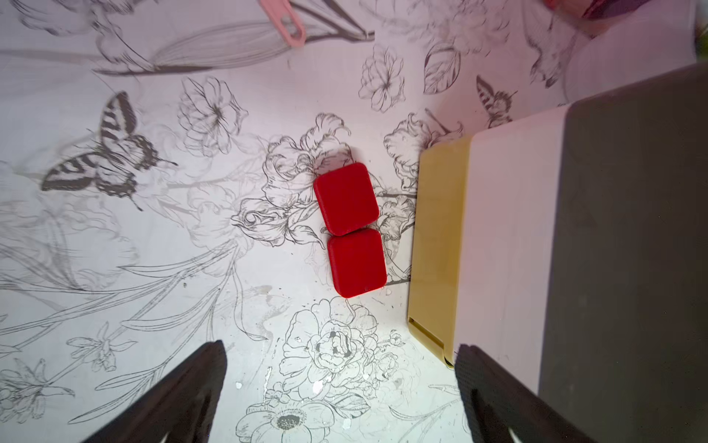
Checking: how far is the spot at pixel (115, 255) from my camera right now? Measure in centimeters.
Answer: 20.5 cm
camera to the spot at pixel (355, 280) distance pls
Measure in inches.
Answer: 9.8 in
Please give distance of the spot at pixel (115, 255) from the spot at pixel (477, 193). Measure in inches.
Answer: 11.8 in
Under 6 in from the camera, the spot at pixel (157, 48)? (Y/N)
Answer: N
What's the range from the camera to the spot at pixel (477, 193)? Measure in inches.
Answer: 8.0 in
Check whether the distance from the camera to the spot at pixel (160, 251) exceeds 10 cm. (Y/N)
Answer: Y
